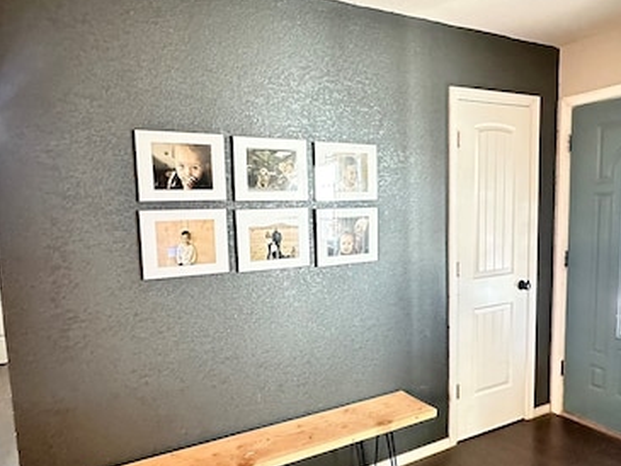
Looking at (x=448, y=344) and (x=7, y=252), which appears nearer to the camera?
(x=7, y=252)

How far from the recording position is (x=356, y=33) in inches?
93.6

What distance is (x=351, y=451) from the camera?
94.6 inches

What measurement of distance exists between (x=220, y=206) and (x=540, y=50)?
2.29m

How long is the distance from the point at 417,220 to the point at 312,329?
857 millimetres

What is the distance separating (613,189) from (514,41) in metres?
1.07

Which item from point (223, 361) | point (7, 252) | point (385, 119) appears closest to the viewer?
point (7, 252)

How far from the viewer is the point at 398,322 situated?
255 cm

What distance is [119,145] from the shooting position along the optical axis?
1.88m

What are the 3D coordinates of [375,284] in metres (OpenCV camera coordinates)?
(0.35, 0.28, 2.47)

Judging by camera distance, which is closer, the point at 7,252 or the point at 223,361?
the point at 7,252

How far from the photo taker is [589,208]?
2863 millimetres

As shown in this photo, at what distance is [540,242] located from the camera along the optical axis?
304 cm

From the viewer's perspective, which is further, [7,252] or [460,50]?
[460,50]

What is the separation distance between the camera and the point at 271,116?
2.17 metres

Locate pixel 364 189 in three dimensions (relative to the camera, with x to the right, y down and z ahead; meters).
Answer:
(0.29, -0.22, 2.42)

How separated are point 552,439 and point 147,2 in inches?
124

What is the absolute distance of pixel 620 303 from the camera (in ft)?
8.88

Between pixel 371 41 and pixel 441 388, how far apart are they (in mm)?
1964

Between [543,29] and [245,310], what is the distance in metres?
2.31

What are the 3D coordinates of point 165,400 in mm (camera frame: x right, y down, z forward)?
(-611, 718, 1970)

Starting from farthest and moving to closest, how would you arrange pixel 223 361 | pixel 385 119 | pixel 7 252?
pixel 385 119 > pixel 223 361 > pixel 7 252

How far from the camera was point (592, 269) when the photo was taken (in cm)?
286
